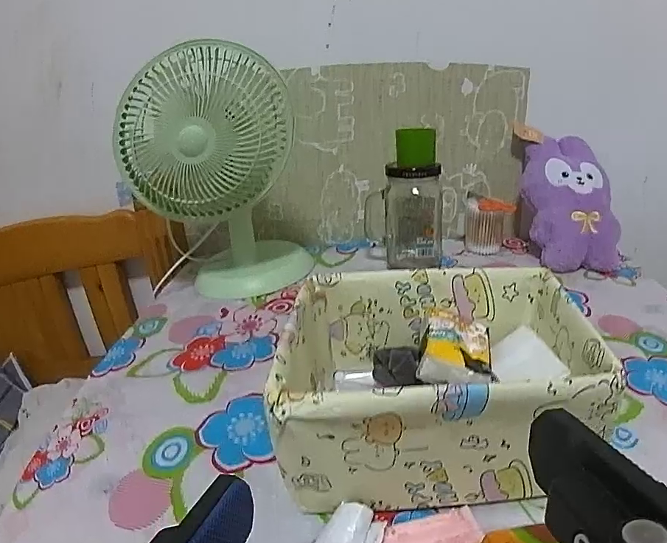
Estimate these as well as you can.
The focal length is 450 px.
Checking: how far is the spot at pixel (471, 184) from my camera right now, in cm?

68.0 cm

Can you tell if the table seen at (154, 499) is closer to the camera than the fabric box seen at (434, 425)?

nope

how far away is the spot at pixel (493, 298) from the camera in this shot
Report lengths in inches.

13.4 in

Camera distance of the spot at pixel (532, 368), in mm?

278 mm

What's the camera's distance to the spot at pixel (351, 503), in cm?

23.1 cm

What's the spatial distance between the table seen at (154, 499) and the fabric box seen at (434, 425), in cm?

21.5 cm

